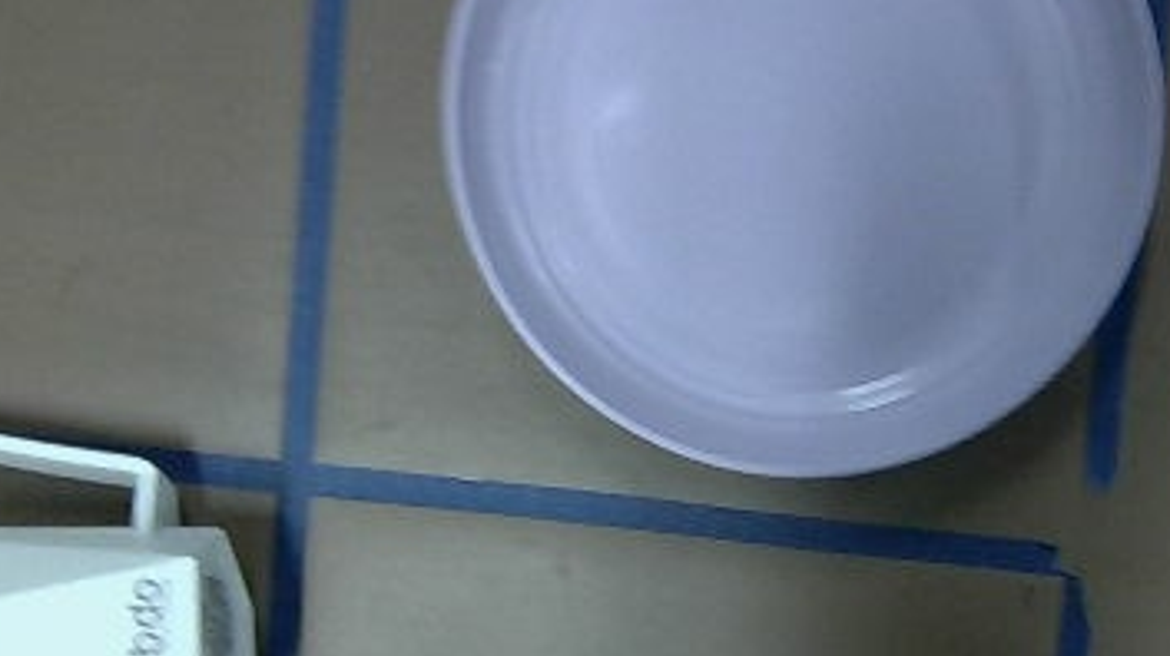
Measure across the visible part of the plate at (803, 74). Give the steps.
Physical size ~ 20.1 cm
Opposite edges: (445, 110), (1161, 110)
Apparent size = 1161 - 445 = 716 px
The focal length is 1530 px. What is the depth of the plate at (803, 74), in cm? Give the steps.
Depth = focal length * physical size / apparent size = 1530 * 20.1 / 716 = 43.0 cm
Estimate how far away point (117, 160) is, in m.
0.452
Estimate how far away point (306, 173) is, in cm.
45.4
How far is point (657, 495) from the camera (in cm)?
46.8
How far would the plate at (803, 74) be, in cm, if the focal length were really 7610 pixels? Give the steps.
Depth = focal length * physical size / apparent size = 7610 * 20.1 / 716 = 213.6 cm
